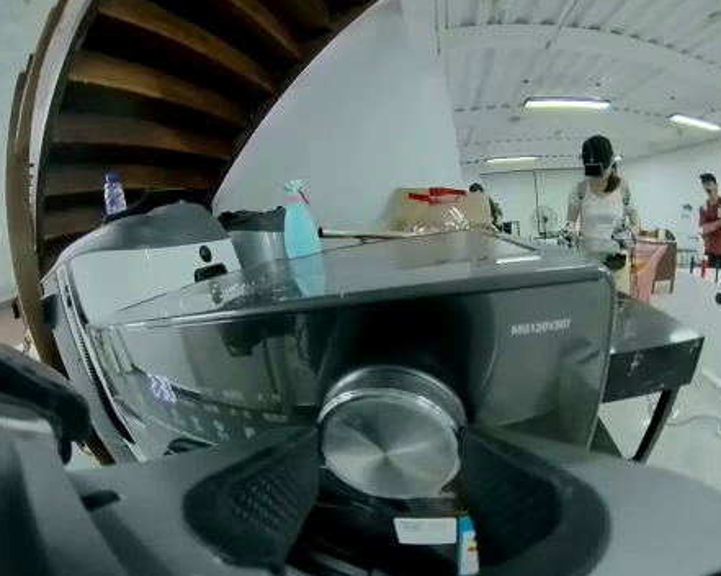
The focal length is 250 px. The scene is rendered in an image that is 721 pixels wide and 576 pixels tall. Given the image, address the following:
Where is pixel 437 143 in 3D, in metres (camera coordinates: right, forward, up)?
(0.499, 1.505, 0.992)

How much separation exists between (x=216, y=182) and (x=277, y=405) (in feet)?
6.807

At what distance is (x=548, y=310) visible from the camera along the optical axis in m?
0.081

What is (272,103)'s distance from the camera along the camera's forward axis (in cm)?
143.7

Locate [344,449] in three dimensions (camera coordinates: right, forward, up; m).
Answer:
(-0.008, 0.092, -0.067)

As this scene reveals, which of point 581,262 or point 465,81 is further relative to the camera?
point 465,81

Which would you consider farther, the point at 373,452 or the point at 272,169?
the point at 272,169

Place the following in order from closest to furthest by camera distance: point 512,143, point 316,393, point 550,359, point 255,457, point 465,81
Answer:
point 255,457
point 550,359
point 316,393
point 465,81
point 512,143

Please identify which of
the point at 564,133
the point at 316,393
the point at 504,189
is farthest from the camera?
the point at 504,189

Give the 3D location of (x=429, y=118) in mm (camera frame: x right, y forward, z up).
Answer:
(411, 1376, 1086)

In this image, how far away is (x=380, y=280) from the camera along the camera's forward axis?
116mm

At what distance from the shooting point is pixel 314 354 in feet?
0.353

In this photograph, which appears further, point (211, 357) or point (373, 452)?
point (211, 357)

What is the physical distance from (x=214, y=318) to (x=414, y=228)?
0.862 m

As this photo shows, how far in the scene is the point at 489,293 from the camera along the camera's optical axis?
0.281 feet

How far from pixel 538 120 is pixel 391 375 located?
16.642 feet

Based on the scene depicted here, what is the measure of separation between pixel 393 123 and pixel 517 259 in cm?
159.6

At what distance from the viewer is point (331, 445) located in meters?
0.093

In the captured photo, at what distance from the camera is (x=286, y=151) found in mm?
1542

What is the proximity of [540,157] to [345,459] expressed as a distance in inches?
258.17

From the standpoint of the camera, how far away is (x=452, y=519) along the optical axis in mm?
108

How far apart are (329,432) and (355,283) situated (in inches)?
2.64

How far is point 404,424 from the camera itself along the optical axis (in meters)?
0.084
